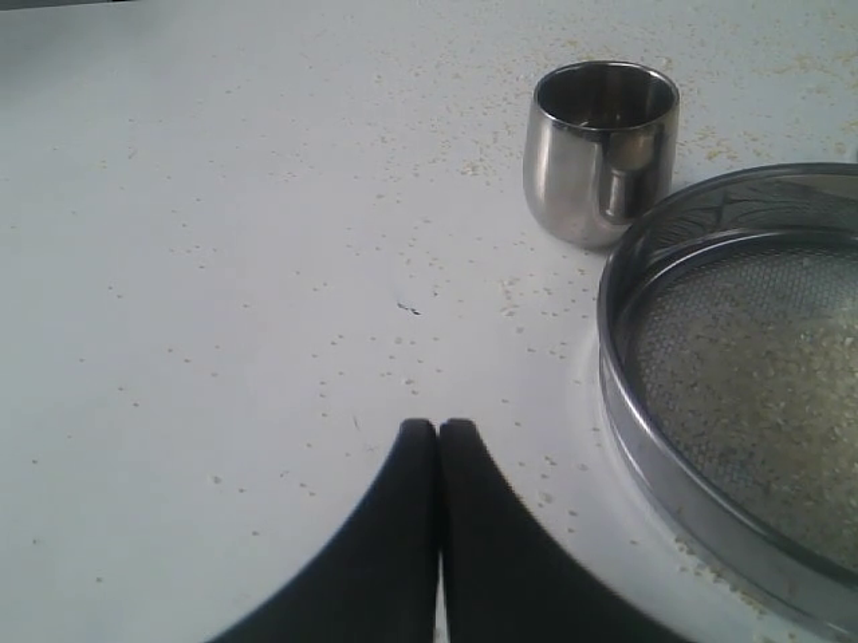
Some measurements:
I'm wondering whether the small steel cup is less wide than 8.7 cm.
yes
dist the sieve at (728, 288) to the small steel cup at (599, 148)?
Straight line: 9.2 cm.
